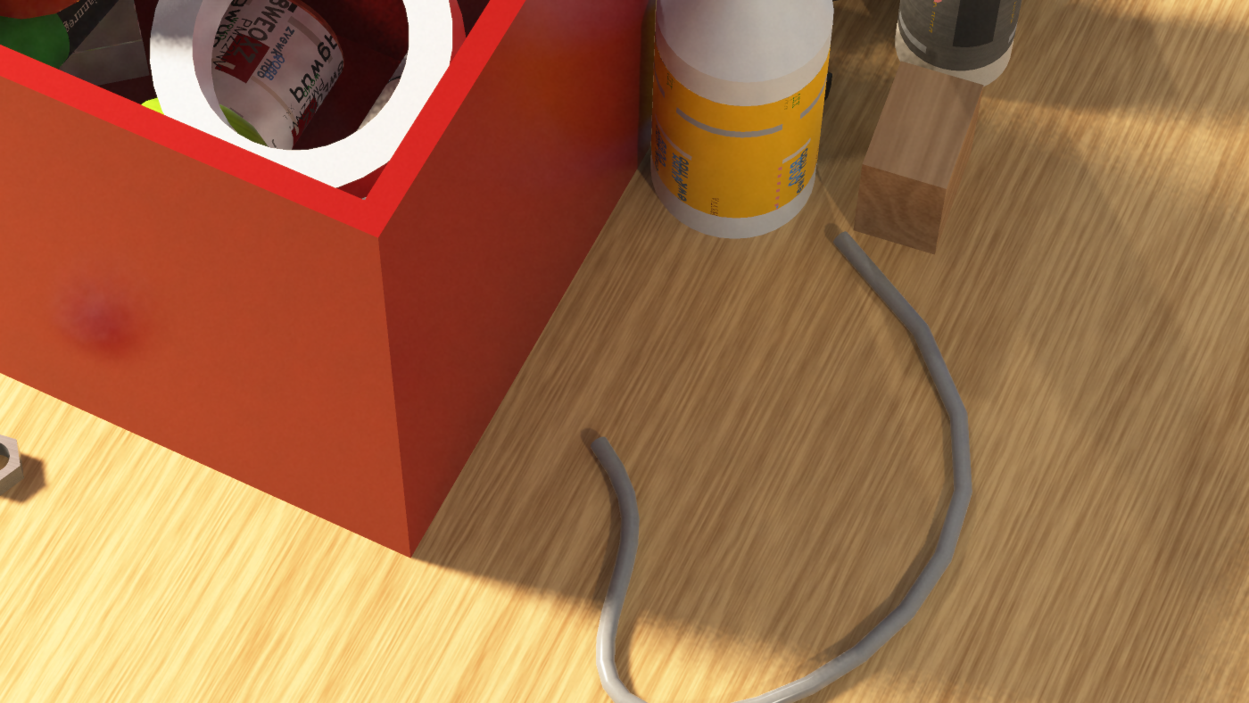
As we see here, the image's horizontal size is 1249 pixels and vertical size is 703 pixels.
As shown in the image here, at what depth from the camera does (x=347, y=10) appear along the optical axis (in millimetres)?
1278

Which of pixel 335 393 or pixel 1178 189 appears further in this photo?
pixel 1178 189

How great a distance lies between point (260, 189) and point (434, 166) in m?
0.055

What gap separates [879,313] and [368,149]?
9.22 inches

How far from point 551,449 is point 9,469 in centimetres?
19.8

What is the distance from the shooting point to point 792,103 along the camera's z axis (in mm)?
1184

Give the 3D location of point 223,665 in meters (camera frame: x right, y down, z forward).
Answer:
(-0.143, 0.112, 1.164)

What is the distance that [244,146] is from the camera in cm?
111.0

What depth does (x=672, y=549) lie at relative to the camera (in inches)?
46.80

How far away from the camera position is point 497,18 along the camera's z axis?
1.036 m

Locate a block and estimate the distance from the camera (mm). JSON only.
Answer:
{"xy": [917, 157], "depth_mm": 1219}

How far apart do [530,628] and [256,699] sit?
101mm

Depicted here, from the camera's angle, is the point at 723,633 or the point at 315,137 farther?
the point at 315,137

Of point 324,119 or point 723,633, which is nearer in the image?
point 723,633

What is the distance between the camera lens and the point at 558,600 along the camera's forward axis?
1.178 metres

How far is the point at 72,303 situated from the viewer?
1.140 metres

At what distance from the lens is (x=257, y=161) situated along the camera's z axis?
3.307 ft

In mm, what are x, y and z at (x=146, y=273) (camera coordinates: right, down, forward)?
(-159, -26, 1092)
